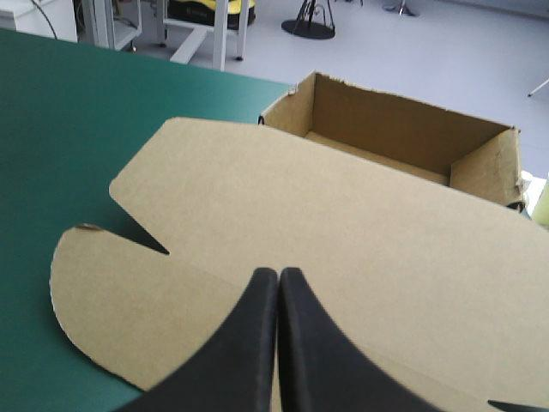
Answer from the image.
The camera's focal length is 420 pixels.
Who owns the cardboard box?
I can't tell from the photo who owns the box.
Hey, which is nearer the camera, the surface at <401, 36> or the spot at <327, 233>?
the spot at <327, 233>
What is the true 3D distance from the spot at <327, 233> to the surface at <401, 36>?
377 cm
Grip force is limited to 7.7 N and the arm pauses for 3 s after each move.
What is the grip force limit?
The grip force limit is 7.7 N.
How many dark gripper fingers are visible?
Two
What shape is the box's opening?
Roughly rectangular
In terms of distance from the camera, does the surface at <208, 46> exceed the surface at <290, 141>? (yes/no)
yes
